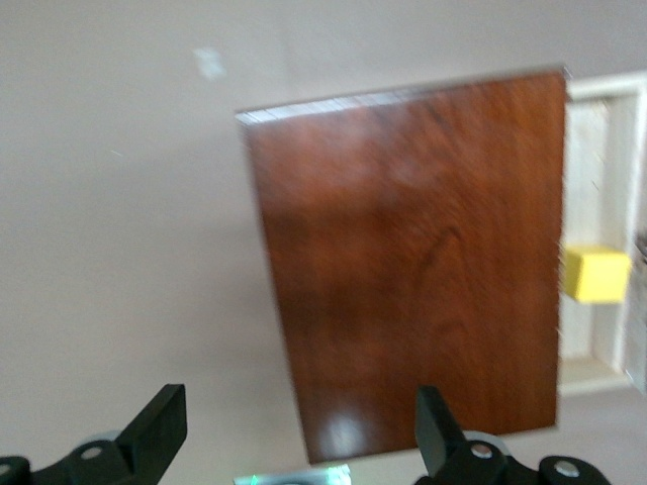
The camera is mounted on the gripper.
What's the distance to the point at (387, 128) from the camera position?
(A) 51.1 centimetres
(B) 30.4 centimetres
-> B
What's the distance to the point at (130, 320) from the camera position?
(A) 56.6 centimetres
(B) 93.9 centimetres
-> A
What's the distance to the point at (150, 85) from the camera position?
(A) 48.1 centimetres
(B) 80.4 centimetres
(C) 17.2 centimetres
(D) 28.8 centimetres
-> A
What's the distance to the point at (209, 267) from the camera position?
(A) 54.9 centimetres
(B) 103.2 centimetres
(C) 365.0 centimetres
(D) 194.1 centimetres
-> A
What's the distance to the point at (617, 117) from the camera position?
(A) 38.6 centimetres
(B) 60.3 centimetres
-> A
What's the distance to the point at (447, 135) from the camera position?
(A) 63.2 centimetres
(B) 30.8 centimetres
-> B
